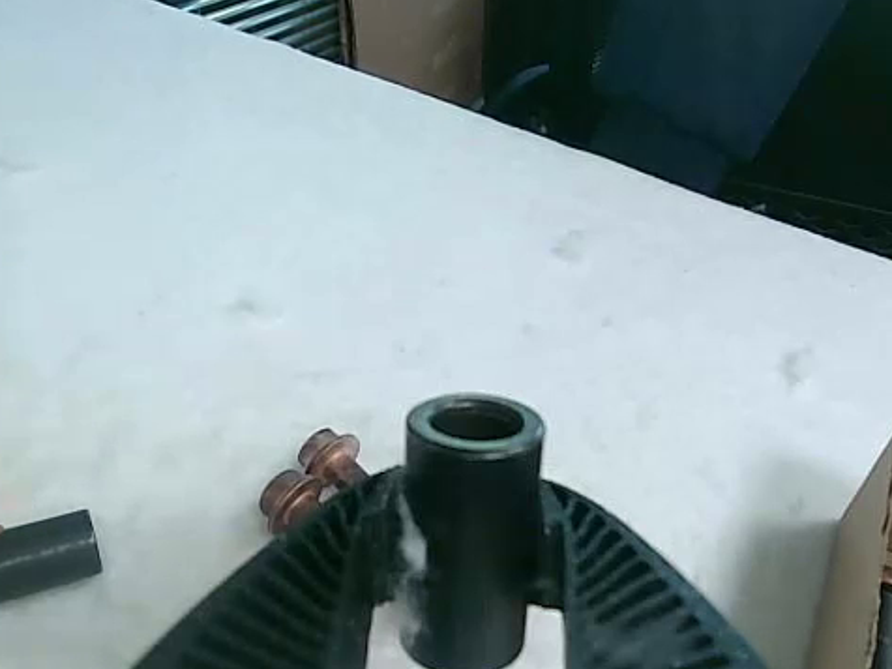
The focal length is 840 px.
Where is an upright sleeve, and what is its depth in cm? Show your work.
Position in the image: (475, 473)
Endpoints: (400, 527), (541, 544)
Size in the image = sqrt((541 - 400)^2 + (544 - 527)^2) = 142 px
Physical size ≈ 2.1 cm
Distance from the camera = focal length * physical size / size in the image = 840 * 2.1 / 142 = 12.4 cm
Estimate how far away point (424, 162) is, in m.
0.436
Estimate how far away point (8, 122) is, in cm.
40.3
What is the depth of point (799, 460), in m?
0.309
